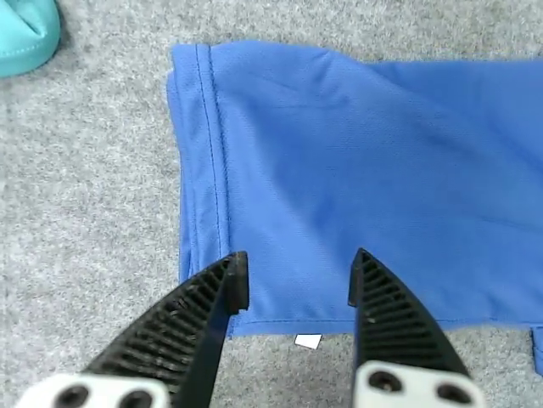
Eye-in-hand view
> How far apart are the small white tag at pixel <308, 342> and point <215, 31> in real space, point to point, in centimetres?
approximately 17.7 cm
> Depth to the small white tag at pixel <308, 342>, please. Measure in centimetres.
approximately 22.3 cm
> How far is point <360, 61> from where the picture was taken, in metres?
approximately 0.203 m
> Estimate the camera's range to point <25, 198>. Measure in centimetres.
approximately 20.3 cm
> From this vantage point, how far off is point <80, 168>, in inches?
approximately 8.0 in
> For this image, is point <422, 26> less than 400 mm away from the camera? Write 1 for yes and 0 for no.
1
